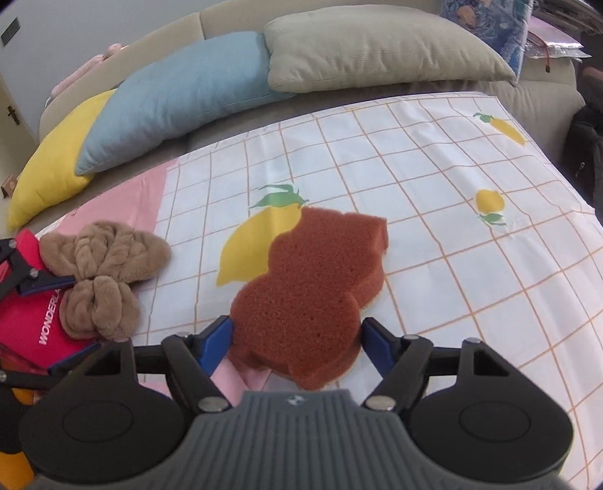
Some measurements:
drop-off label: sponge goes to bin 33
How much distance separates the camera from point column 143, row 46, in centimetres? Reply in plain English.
Measured from the camera, point column 143, row 46 is 80 cm away.
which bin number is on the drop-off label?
bin 33
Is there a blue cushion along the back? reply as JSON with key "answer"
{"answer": "yes"}
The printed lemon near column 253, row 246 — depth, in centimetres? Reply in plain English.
From where the picture was taken, the printed lemon near column 253, row 246 is about 24 cm away.
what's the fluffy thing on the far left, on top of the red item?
a brown plush bow or knotted soft fabric piece
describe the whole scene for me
A gripper with blue-padded fingers is over a surface covered by a white cloth with a grid pattern and fruit prints, with a reddish-brown sponge-like piece between the fingers. Yellow, blue and beige cushions line the back. Some red and brown fabric items sit at the left.
